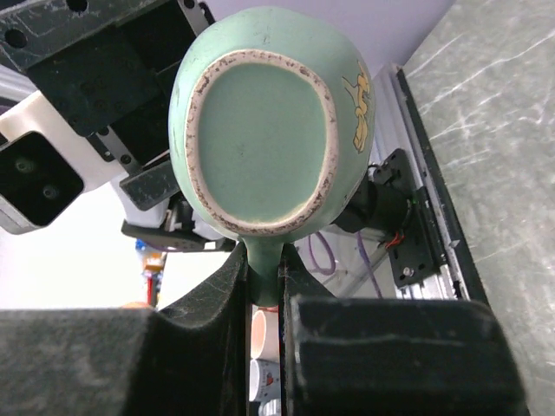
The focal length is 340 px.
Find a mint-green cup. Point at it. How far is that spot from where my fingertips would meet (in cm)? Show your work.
Where the fingertips would meet: at (276, 244), depth ≈ 14.9 cm
Mint-green cup: at (272, 106), depth ≈ 8.7 cm
Forward = object depth − fingertip depth = 8.7 − 14.9 = -6.2 cm
Right of the fingertips ≈ 0.0 cm
Down from the fingertips ≈ -4.2 cm
Total distance = √(forward² + right² + down²) = √((-6.2)² + 0.0² + (-4.2)²) = 7.5 cm
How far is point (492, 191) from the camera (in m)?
0.36
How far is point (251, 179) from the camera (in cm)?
9.3
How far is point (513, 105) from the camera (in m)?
0.36
